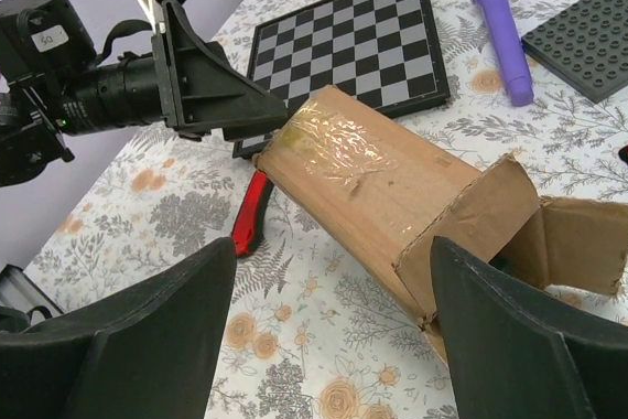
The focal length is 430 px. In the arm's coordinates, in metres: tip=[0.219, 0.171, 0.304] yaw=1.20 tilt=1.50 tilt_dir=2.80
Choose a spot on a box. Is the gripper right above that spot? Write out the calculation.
Box: pixel (383, 189)
Spot straight below the gripper: (470, 397)
Offset right in the picture ~ -0.014 m
Offset up in the picture ~ 0.106 m
Picture right, in the arm's axes = (cos(yaw), sin(yaw)) = (cos(1.20), sin(1.20)) = (0.362, 0.932)
Picture up, in the arm's axes = (-sin(yaw), cos(yaw)) = (-0.932, 0.362)
Move = offset right * picture right + offset up * picture up = -0.014 * (0.362, 0.932) + 0.106 * (-0.932, 0.362) = (-0.104, 0.025) m
Target = tip + move = (0.219, 0.171) + (-0.104, 0.025) = (0.115, 0.196) m
Distance to move = sqrt((-0.104)**2 + 0.025**2) = 0.107 m
Lined up (within 0.02 m)? 0.107 >= 0.02, so no
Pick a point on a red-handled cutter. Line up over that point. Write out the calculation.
Red-handled cutter: pixel (246, 233)
Spot straight below the gripper: (470, 397)
Offset right in the picture ~ -0.236 m
Offset up in the picture ~ 0.199 m
Picture right, in the arm's axes = (cos(yaw), sin(yaw)) = (cos(1.20), sin(1.20)) = (0.362, 0.932)
Picture up, in the arm's axes = (-sin(yaw), cos(yaw)) = (-0.932, 0.362)
Move = offset right * picture right + offset up * picture up = -0.236 * (0.362, 0.932) + 0.199 * (-0.932, 0.362) = (-0.271, -0.148) m
Target = tip + move = (0.219, 0.171) + (-0.271, -0.148) = (-0.052, 0.023) m
Distance to move = sqrt((-0.271)**2 + (-0.148)**2) = 0.309 m
Already lined up (within 0.02 m)? 0.309 >= 0.02, so no
